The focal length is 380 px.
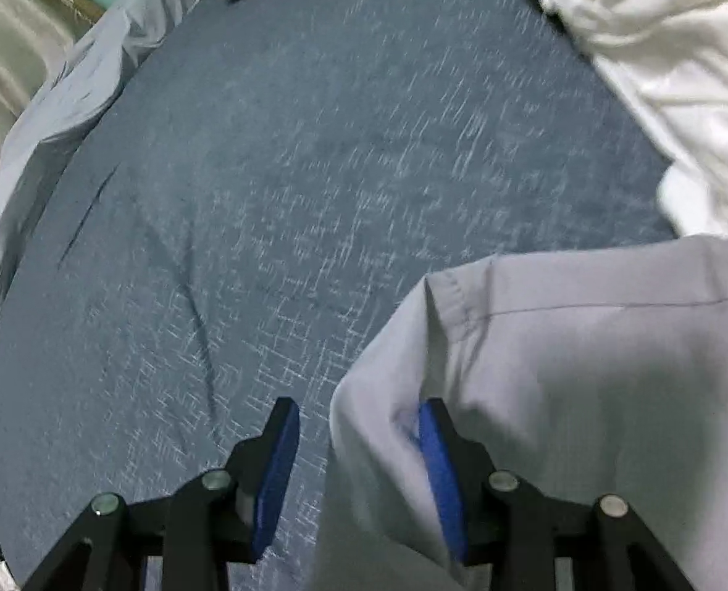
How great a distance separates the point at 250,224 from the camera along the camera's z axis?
243 millimetres

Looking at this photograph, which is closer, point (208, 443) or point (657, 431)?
point (657, 431)

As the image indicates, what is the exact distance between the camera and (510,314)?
0.485ft

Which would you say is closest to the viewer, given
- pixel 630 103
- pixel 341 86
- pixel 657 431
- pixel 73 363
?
pixel 657 431

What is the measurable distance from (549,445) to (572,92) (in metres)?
0.192

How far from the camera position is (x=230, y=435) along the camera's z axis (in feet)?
0.610

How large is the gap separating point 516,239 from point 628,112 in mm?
112

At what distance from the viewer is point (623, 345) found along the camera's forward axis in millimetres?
122

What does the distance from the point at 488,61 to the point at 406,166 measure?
104 mm

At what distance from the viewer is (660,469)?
97 mm

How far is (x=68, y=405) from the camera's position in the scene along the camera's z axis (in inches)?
11.10

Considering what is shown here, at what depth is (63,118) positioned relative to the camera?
0.579 meters

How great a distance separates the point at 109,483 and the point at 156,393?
96 mm

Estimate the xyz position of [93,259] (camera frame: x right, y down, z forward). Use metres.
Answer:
(-0.310, -0.045, 0.354)

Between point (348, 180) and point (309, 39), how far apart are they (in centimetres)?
22.2

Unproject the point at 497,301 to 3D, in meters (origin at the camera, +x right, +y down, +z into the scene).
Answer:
(0.056, 0.002, 0.151)

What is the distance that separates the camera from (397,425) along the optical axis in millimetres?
143

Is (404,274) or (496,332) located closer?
(496,332)

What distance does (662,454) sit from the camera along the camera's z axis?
9.9 centimetres

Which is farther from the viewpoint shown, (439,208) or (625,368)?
(439,208)

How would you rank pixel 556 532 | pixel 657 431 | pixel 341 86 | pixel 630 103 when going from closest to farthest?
pixel 556 532, pixel 657 431, pixel 630 103, pixel 341 86

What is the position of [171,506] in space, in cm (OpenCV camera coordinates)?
(-4.0, 4.4, 6.3)

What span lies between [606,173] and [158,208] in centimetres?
35.6
